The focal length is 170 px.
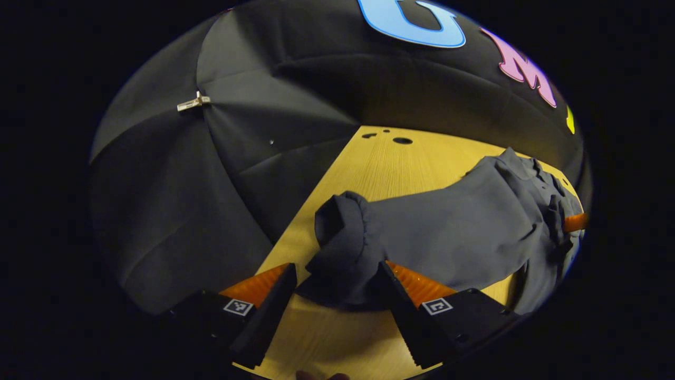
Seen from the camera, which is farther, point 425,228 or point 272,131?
point 272,131

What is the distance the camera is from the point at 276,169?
0.472 metres

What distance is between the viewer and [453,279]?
0.374ft

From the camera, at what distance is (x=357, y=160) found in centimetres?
33.2

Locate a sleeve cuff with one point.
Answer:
(343, 232)

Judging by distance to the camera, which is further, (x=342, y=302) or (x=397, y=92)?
(x=397, y=92)

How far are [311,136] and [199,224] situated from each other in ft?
1.400

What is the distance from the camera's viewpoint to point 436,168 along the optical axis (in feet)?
0.933

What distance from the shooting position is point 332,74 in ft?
1.145

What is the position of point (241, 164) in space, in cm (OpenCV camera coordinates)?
(-27.2, -9.8, 41.9)

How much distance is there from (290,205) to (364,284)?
440mm

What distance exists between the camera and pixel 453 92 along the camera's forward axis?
11.57 inches

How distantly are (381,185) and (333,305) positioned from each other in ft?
0.662

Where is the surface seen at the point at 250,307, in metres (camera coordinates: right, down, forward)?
(-0.046, 0.069, 0.062)

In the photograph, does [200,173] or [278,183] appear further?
[278,183]

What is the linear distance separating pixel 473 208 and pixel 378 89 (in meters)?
0.408

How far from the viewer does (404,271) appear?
11.6cm

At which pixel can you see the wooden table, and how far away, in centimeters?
(390, 158), 32.3 centimeters

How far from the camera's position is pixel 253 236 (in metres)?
0.471
